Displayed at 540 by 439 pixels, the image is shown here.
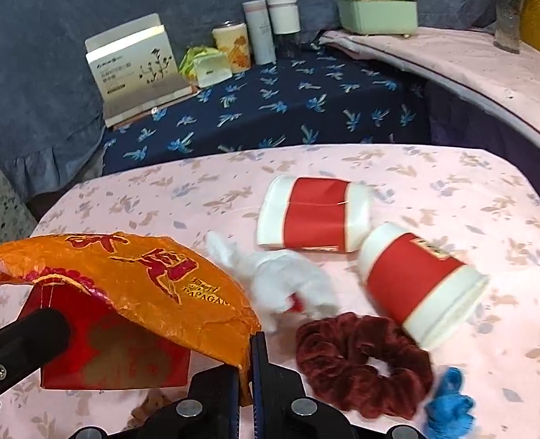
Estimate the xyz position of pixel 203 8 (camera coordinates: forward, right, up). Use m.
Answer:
(0.712, -0.161, 0.568)

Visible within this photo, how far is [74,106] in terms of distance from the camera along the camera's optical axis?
69.8cm

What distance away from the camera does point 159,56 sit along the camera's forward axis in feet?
2.373

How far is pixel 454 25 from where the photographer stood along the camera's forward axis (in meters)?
0.852

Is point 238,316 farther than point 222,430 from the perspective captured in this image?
Yes

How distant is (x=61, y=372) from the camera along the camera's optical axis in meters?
0.101

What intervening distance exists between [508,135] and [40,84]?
1.061 m

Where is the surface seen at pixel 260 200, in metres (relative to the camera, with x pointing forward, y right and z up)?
(0.322, -0.010, 0.019)

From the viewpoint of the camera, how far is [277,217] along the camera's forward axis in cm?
25.4

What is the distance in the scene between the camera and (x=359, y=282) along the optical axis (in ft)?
0.781

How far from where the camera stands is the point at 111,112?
64.7cm

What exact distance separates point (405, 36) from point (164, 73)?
2.113 ft

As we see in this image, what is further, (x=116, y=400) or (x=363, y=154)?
(x=363, y=154)

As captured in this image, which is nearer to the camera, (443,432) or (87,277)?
(87,277)

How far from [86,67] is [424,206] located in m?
0.814

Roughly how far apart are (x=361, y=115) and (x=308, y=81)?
143 mm

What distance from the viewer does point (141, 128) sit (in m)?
0.620
